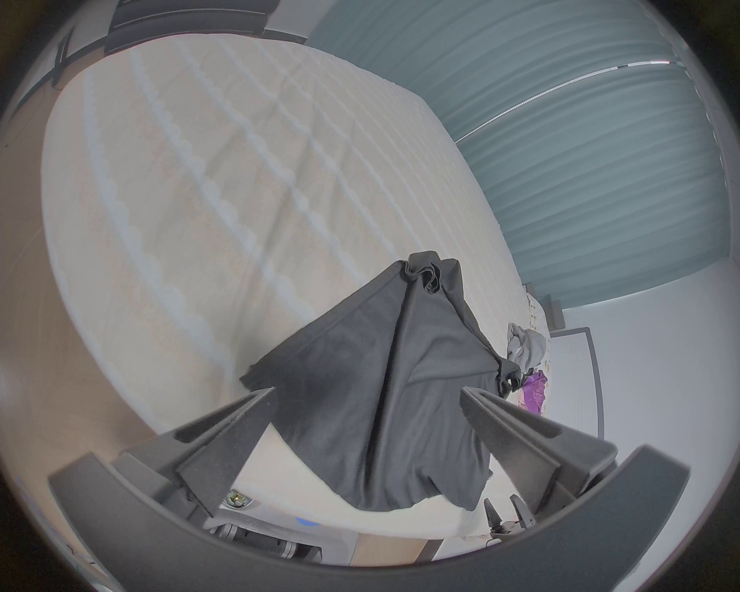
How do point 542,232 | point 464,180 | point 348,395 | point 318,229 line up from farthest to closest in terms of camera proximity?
point 542,232 → point 464,180 → point 318,229 → point 348,395

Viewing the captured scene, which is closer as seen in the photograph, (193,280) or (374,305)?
(193,280)

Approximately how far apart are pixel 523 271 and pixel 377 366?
184.1cm

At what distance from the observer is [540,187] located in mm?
1001

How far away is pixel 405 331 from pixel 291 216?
0.579 ft

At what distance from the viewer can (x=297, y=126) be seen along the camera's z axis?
0.203 metres

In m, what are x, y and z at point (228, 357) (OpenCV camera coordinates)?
(-0.103, 0.045, 0.123)

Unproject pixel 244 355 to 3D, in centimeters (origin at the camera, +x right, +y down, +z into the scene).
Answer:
(-9.3, 4.5, 13.1)

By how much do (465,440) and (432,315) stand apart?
0.834 ft

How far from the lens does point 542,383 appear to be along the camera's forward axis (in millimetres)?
615

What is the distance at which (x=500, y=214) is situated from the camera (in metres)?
1.278

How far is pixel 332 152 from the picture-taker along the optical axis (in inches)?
9.22

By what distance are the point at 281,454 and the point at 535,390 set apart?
35.58 inches

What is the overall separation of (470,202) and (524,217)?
955 mm

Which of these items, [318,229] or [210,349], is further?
[318,229]

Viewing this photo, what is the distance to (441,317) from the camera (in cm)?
30.9

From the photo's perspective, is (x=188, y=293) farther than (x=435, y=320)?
No

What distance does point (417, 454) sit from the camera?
212 millimetres

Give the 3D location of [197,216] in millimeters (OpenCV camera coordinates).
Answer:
(-138, -64, 122)

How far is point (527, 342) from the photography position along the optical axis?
56.5 cm

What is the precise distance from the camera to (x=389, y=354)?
21.9 cm

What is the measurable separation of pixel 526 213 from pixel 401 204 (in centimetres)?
145.5

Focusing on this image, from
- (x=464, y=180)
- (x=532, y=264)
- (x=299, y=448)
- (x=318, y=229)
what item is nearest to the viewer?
(x=299, y=448)
